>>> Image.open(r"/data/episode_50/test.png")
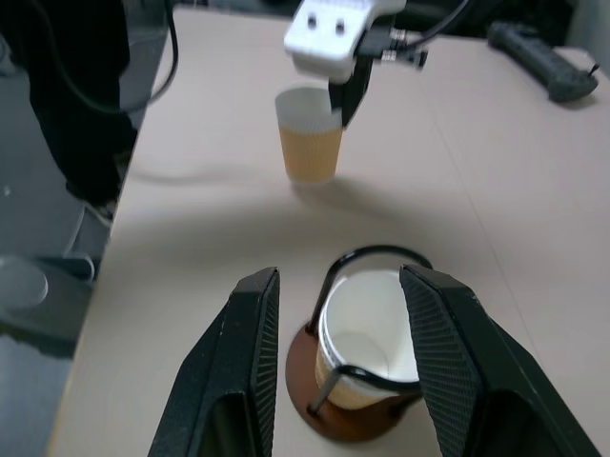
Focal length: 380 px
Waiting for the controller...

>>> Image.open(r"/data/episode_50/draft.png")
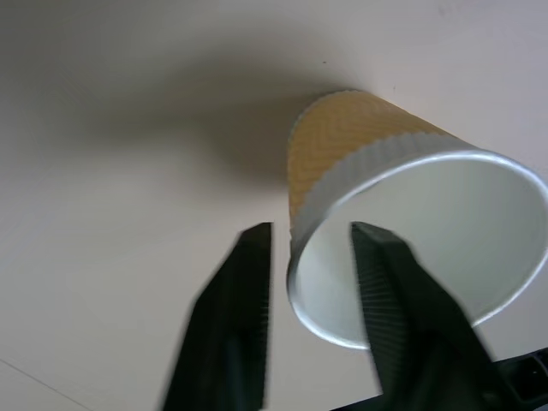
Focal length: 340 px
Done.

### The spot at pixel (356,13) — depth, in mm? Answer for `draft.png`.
149

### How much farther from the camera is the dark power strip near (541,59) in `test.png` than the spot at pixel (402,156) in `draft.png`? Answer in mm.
534

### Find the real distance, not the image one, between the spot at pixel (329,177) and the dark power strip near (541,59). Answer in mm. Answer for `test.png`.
469

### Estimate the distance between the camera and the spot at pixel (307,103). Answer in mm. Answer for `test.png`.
359

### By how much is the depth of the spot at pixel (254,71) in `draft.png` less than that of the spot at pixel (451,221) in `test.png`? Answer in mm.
253

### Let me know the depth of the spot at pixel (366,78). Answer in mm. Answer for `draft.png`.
166

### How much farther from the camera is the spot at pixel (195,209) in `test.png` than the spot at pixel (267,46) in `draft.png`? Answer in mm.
232

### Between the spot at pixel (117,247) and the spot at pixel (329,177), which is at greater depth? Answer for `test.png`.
spot at pixel (329,177)

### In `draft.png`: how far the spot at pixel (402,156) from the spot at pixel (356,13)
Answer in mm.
100

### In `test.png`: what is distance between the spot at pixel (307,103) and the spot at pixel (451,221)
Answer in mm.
201

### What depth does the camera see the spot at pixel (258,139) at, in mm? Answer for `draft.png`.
177

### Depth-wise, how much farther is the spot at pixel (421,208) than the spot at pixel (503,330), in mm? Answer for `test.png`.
349

